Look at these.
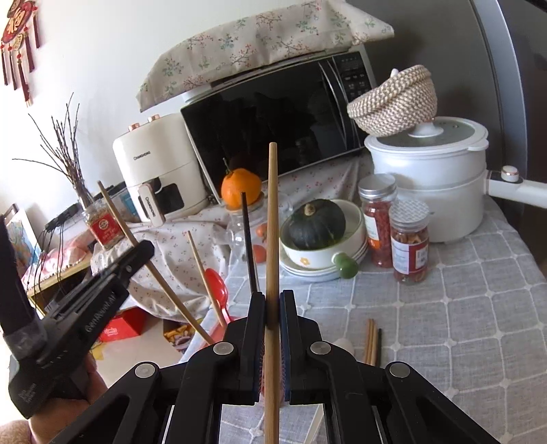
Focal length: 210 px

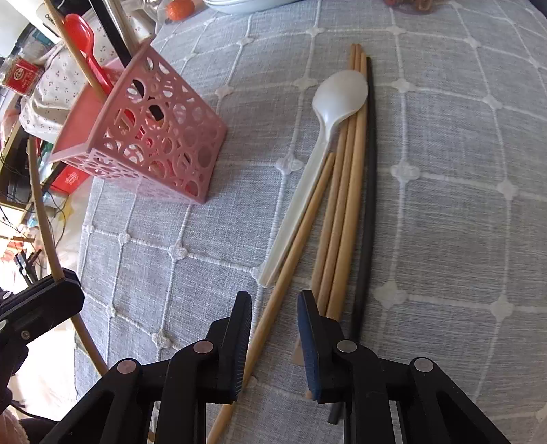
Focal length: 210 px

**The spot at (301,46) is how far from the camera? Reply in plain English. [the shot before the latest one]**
From where the picture was taken, the spot at (301,46) is about 0.431 meters away.

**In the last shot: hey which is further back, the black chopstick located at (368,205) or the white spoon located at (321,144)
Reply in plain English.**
Seen from the camera, of the black chopstick located at (368,205) and the white spoon located at (321,144) the further one is the white spoon.

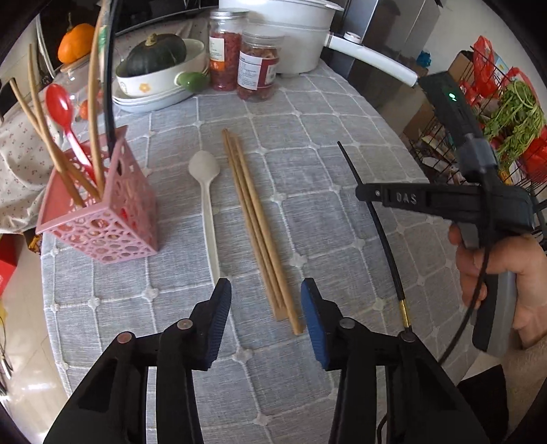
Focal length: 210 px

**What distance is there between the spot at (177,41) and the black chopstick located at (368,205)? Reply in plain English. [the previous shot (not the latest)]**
distance from the spot at (177,41) to the black chopstick located at (368,205) is roughly 0.312 meters

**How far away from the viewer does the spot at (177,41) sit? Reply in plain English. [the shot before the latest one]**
From where the picture was taken, the spot at (177,41) is about 0.240 meters away.

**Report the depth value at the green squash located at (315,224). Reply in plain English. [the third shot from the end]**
Along the camera's viewing axis, the green squash located at (315,224) is 0.392 meters out.

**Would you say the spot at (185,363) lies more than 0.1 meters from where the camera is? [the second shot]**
Nope

